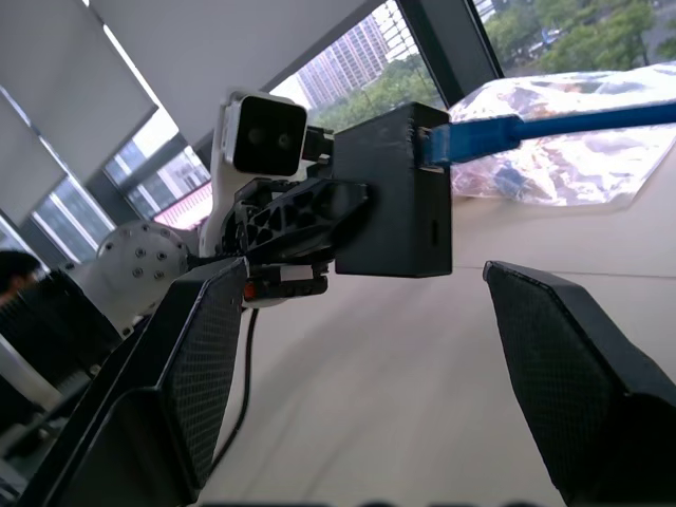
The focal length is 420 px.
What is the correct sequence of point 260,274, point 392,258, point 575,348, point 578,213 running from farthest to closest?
point 578,213
point 260,274
point 392,258
point 575,348

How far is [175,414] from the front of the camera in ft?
0.201

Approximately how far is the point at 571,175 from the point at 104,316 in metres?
0.419

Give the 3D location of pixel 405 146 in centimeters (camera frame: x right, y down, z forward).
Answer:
(2.3, -3.4, 13.2)

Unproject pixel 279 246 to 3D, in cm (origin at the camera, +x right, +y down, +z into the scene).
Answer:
(-2.4, -0.3, 18.7)

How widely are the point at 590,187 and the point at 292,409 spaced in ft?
1.109

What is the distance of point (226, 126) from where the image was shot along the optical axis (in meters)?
0.215

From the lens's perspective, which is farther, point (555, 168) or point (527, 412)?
point (555, 168)

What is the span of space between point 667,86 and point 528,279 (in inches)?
18.58

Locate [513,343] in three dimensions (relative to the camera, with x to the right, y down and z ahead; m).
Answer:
(0.038, 0.019, 0.087)

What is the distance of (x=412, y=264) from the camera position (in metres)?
0.130

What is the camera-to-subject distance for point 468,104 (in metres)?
0.507

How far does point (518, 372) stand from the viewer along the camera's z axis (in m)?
0.084

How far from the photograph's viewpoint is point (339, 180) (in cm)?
15.1

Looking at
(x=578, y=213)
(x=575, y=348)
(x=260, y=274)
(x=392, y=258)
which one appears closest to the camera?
(x=575, y=348)

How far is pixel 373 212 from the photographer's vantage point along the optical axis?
0.142m

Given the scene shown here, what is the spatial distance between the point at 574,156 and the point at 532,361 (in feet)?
1.360

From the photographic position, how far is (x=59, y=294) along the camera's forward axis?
0.221 metres

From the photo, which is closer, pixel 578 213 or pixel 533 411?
pixel 533 411

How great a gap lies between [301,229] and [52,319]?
0.153 metres

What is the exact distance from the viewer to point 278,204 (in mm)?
183

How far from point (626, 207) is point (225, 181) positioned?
0.330 m

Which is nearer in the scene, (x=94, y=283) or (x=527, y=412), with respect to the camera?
(x=527, y=412)
